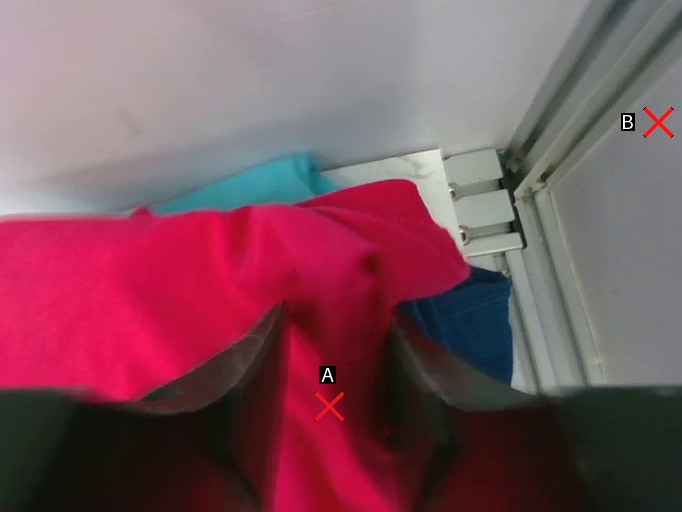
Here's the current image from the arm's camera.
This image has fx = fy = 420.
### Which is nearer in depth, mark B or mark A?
Mark A

